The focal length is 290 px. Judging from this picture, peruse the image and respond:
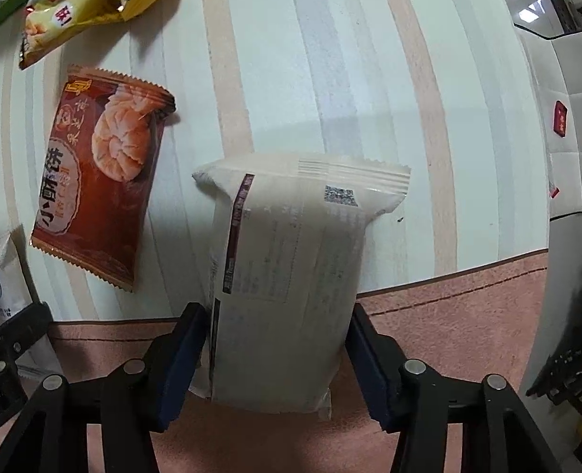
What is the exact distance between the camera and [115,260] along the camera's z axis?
0.351 feet

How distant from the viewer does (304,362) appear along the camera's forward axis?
101 millimetres

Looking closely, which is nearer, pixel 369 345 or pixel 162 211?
pixel 369 345

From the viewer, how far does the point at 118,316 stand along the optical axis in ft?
0.392

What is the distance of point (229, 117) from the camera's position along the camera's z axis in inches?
4.21

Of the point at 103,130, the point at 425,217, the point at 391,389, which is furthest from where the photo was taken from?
the point at 425,217

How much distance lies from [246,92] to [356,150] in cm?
4.9

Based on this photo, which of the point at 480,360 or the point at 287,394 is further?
the point at 480,360

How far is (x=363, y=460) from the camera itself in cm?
14.1

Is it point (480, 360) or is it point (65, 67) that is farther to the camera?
point (480, 360)

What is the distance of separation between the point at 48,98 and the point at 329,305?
6.49 inches

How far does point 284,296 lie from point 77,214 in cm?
9.2

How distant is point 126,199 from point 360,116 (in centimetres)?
9.8

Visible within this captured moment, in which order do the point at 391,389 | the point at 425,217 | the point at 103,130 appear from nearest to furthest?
the point at 391,389, the point at 103,130, the point at 425,217

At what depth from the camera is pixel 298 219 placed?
0.092 metres

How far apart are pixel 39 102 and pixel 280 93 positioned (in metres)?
0.127

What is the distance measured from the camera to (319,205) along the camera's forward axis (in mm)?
91

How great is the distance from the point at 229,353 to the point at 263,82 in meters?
0.105

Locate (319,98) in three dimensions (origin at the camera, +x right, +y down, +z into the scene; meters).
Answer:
(0.012, -0.054, 0.107)

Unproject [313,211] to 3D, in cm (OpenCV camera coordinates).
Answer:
(0.7, -0.8, 9.1)

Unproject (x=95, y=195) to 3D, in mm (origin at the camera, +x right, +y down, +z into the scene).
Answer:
(-79, -16, 99)

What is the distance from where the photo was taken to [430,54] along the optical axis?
0.100 meters

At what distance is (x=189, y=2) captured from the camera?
9.5 centimetres
